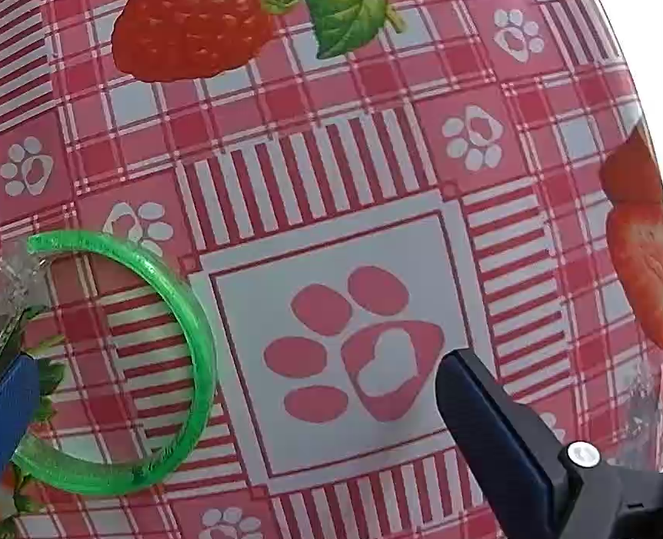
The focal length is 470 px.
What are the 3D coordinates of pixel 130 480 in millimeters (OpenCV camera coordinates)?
(-53, 61, 115)

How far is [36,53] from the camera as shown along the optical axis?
0.366 ft

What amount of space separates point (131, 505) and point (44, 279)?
0.07 meters

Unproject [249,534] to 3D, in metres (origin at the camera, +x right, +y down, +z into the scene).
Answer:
(-0.021, 0.082, 0.128)

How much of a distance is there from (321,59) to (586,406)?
0.442 ft

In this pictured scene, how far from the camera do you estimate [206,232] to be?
12.1cm

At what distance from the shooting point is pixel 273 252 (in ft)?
0.41

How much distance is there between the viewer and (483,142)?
0.13m

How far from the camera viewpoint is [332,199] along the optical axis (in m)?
0.12

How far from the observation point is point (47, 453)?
4.68 inches

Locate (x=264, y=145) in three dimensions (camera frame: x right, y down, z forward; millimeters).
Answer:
(-17, -33, 121)

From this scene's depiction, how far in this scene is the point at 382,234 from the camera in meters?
0.13

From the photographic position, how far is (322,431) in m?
0.13

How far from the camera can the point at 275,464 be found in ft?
0.42

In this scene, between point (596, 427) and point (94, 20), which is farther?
point (596, 427)

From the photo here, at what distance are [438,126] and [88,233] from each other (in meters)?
0.10

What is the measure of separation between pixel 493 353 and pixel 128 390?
0.340ft

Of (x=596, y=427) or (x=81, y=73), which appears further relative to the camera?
(x=596, y=427)

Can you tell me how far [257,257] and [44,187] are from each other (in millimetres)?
65

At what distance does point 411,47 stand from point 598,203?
2.97 inches
